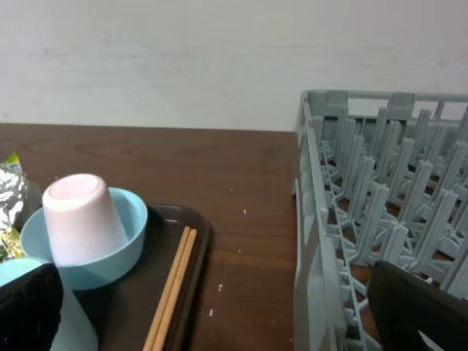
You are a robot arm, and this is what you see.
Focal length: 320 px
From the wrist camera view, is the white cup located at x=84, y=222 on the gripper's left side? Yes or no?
Yes.
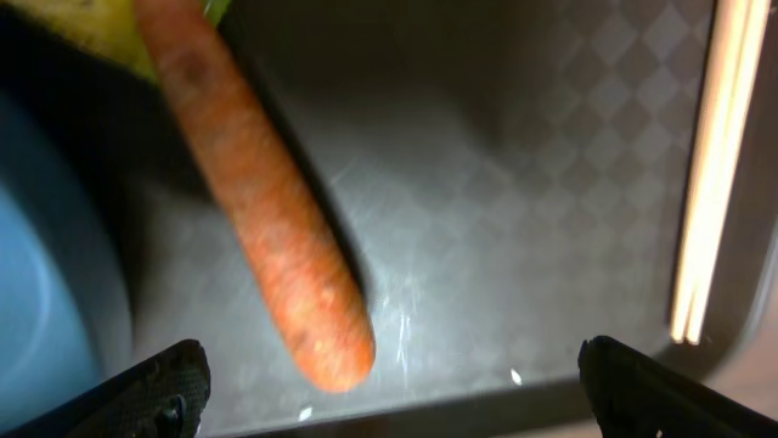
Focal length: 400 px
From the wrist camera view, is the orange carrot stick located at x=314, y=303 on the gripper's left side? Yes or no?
Yes.
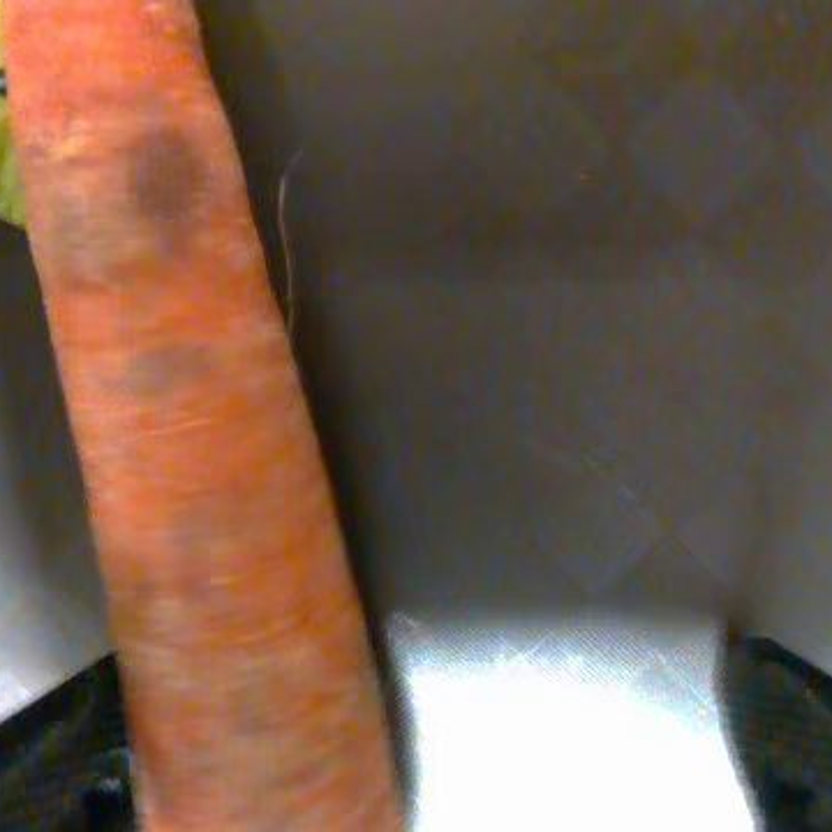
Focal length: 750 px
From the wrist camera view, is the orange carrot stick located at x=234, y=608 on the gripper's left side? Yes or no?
Yes.
